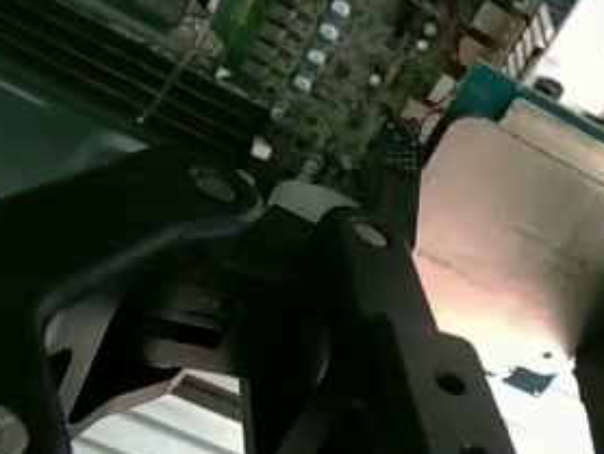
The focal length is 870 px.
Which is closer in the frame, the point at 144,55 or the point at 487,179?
the point at 487,179

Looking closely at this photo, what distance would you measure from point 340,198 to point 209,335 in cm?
3.2

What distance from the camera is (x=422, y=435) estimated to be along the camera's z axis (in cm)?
7.5

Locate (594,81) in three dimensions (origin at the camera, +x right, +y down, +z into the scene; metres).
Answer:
(0.147, -0.074, 0.426)

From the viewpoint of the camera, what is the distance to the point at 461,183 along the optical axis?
13.7 centimetres

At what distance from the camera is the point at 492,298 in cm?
14.6

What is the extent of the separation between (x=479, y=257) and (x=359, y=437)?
0.211 ft

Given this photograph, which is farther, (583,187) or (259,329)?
(583,187)

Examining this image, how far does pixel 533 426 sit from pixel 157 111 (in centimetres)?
29.8

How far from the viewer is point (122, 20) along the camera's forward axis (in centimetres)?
43.0

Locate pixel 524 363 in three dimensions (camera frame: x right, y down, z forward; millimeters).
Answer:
(40, 25, 152)

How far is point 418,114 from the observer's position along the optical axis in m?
0.397

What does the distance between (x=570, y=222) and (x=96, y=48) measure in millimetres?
343

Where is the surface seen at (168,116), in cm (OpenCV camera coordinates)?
(-6.4, -5.4, 45.0)

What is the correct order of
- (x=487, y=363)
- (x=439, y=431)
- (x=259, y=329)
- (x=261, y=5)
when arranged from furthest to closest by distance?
(x=261, y=5) → (x=487, y=363) → (x=259, y=329) → (x=439, y=431)

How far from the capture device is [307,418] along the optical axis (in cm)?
9.6

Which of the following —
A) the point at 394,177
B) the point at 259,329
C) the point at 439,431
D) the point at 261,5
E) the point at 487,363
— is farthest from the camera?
the point at 261,5

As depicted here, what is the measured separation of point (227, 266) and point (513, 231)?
0.056 metres

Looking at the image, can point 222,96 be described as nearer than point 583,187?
No

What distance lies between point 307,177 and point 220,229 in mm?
347

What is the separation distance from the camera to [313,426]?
0.094 m

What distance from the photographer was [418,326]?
0.091 m

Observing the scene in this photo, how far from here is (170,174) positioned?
0.108m
